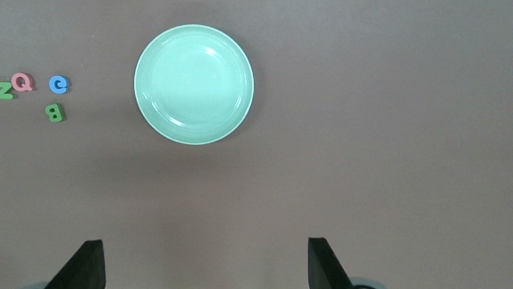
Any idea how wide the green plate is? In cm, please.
19.8
